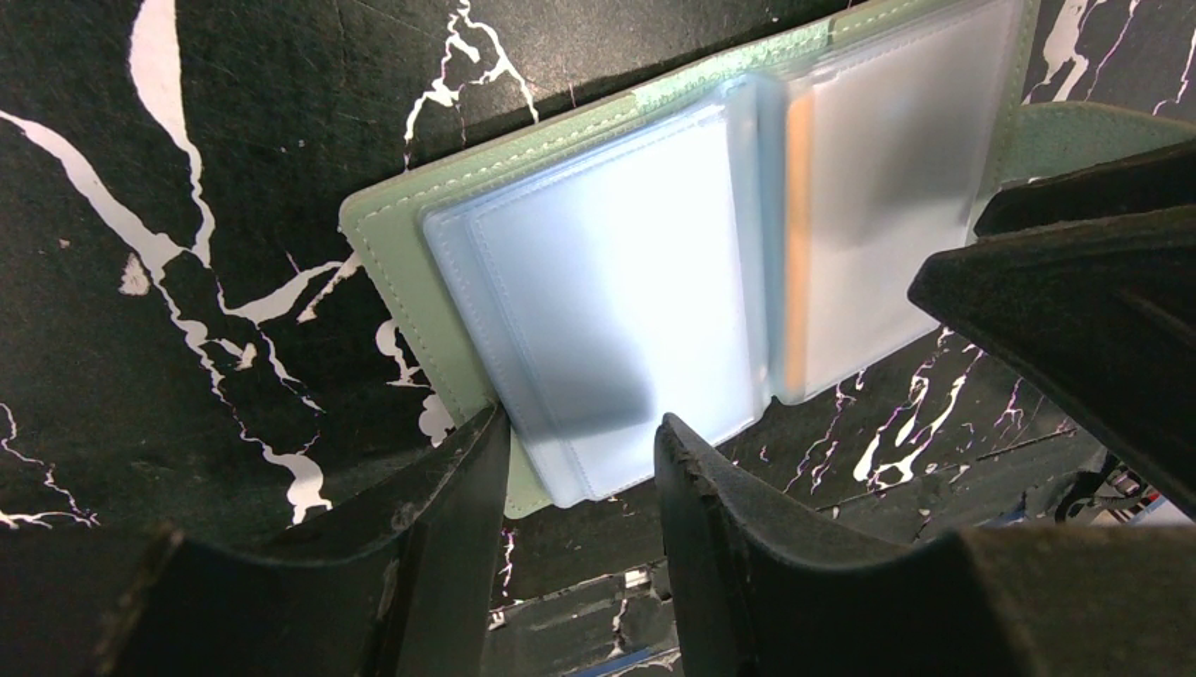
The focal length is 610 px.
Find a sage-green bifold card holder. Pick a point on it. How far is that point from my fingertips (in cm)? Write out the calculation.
Where the fingertips would meet: at (577, 417), depth ≈ 14.9 cm
Sage-green bifold card holder: at (649, 261), depth ≈ 13.2 cm
Ahead = object depth − fingertip depth = 13.2 − 14.9 = -1.7 cm
Right of the fingertips ≈ 1.6 cm
Down from the fingertips ≈ -3.6 cm
Straight-line distance = √(ahead² + right² + down²) = √((-1.7)² + 1.6² + (-3.6)²) = 4.3 cm
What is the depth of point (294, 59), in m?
0.094
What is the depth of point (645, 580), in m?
0.233
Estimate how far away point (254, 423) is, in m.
0.129
